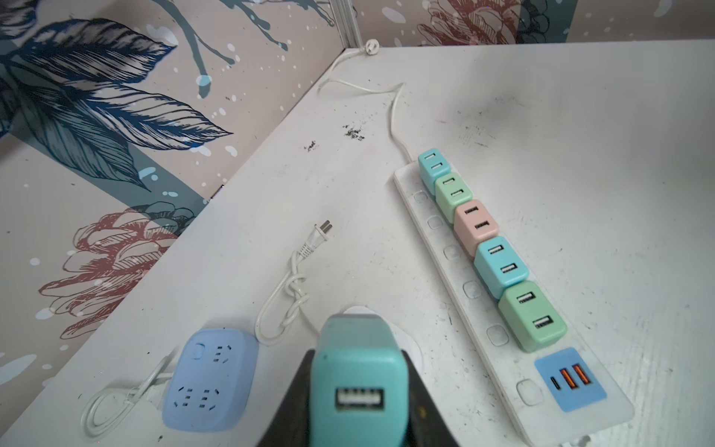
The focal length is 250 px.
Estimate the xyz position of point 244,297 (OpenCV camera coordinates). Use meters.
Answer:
(-0.163, 0.110, 0.369)

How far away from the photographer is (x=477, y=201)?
248 mm

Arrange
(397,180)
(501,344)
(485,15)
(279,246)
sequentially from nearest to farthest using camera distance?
1. (501,344)
2. (397,180)
3. (279,246)
4. (485,15)

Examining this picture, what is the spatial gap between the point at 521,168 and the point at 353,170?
0.248 m

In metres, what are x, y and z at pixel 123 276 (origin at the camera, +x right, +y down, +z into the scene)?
(-0.432, 0.101, 0.466)

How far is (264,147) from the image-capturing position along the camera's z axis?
567mm

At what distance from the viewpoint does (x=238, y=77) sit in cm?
53.7

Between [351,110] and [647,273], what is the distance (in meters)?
0.491

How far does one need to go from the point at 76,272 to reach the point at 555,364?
0.661 meters

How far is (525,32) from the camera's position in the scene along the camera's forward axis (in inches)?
20.02

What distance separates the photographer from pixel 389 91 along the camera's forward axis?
1.723 ft

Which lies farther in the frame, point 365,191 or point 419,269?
point 365,191

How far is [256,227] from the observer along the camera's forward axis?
1.440 feet

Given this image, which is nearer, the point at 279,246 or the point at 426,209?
the point at 426,209

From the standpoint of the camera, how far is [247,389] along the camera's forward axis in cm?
29.3

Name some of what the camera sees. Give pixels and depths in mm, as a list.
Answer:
- blue socket [210, 379]: 288 mm
- teal plug [359, 390]: 64 mm

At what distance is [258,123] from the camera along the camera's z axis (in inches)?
23.56

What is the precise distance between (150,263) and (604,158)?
75.0cm
